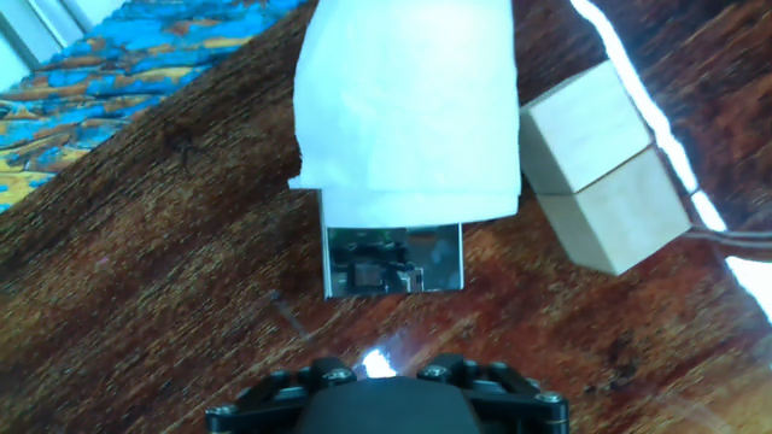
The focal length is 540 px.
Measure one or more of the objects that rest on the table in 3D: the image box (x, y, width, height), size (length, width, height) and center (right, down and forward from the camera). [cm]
- wooden block: [537, 149, 154, 126]; [6.6, 5.9, 6.1]; [15.1, -0.4, 37.5] cm

